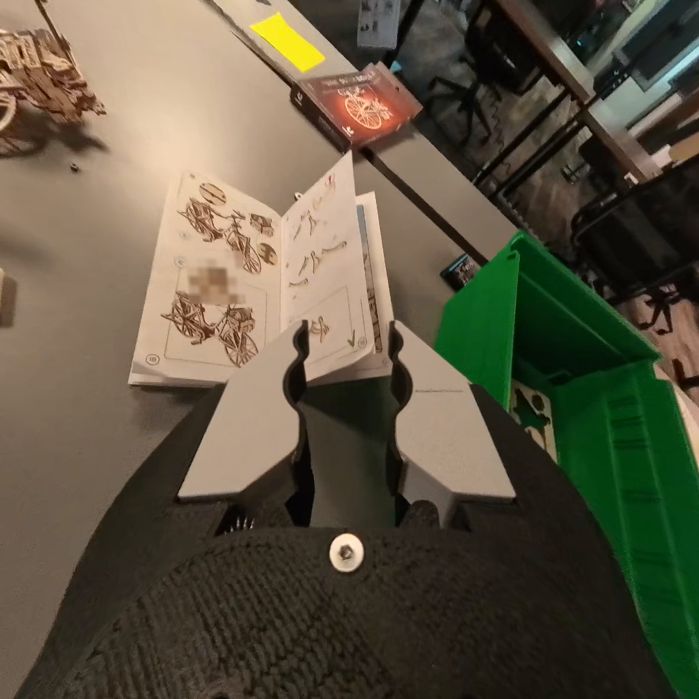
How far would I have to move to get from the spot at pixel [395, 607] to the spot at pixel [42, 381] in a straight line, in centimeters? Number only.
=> 20.3
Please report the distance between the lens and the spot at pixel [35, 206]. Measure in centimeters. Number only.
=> 18.4
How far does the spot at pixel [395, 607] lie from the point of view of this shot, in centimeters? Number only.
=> 4.4
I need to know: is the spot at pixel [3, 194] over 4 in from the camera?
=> Yep.
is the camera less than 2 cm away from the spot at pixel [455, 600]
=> Nope.
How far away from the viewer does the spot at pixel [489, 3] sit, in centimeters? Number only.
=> 171.2
